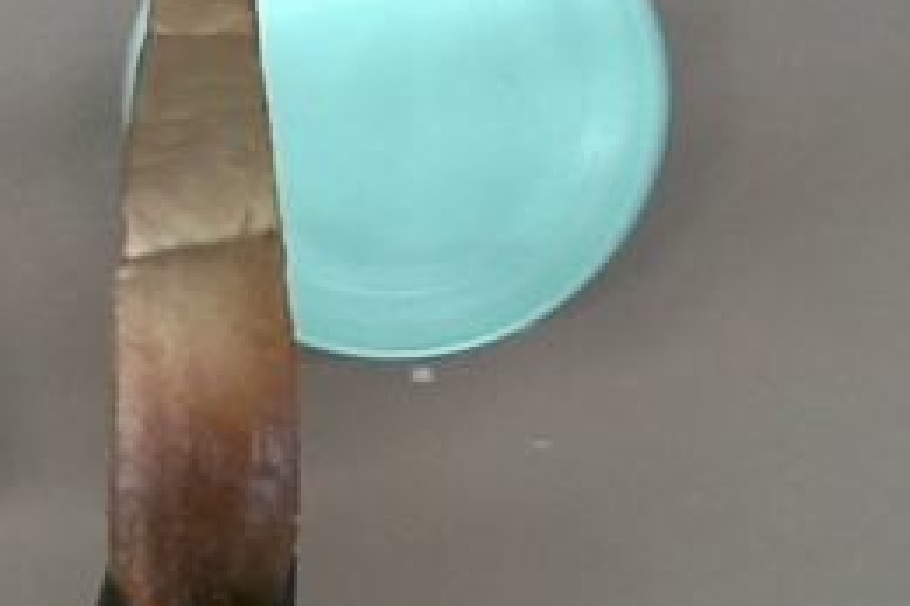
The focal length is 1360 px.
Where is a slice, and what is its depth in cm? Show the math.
Location: (208, 341)
Edges: (117, 304), (285, 304)
Size in the image = 285 - 117 = 168 px
True size ≈ 1.7 cm
Depth = focal length * true size / size in the image = 1360 * 1.7 / 168 = 13.8 cm
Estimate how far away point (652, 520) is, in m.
0.563
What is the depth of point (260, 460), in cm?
13.6
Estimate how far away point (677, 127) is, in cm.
52.7
